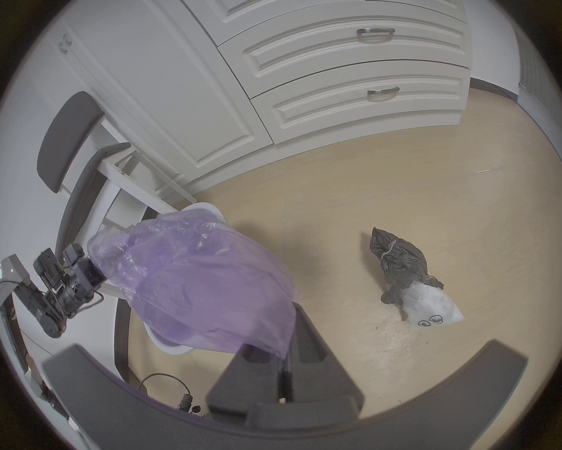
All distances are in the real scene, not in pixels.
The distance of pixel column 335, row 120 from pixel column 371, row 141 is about 15.1 cm.
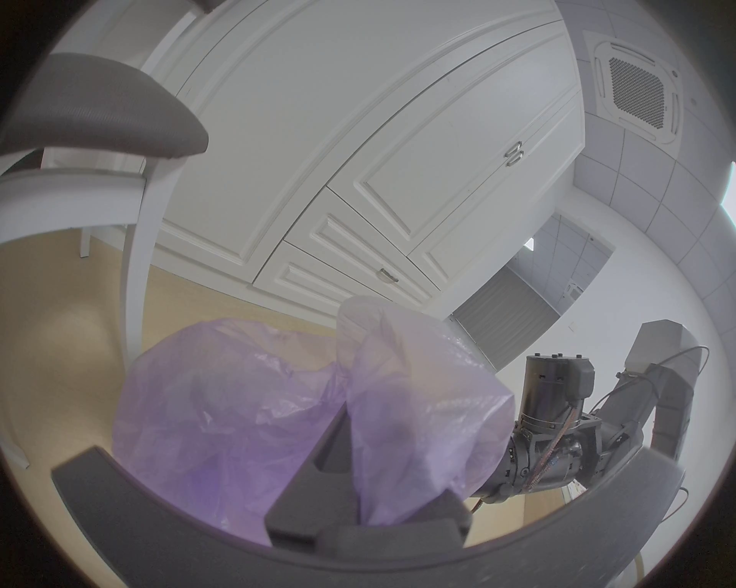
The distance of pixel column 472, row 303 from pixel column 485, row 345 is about 139.7 cm.
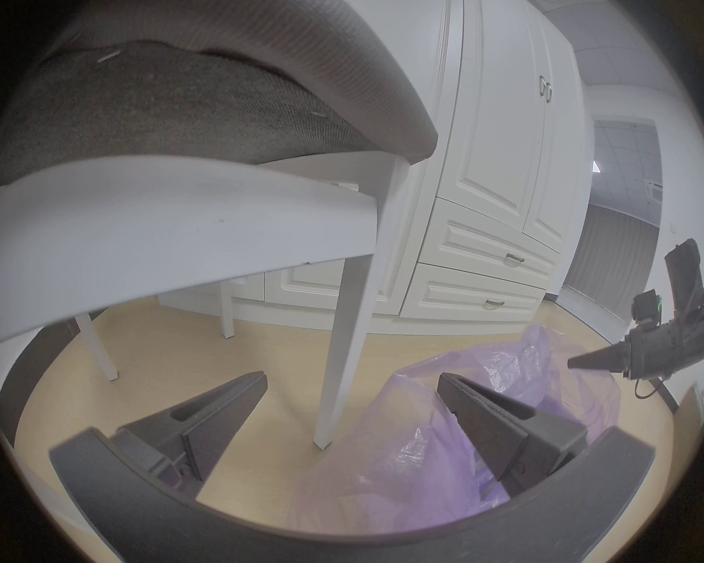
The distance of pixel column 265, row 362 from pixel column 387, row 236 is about 43.0 cm.
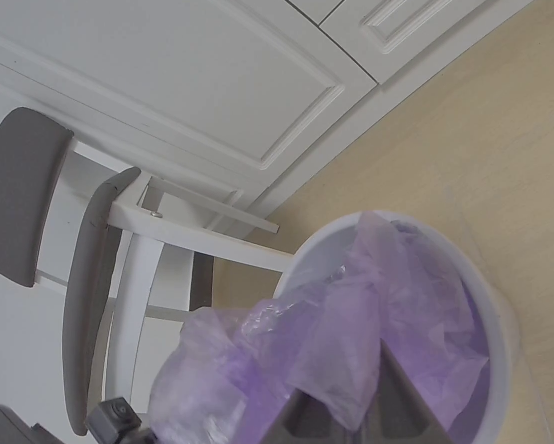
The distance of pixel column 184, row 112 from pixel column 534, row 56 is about 69.4 cm.
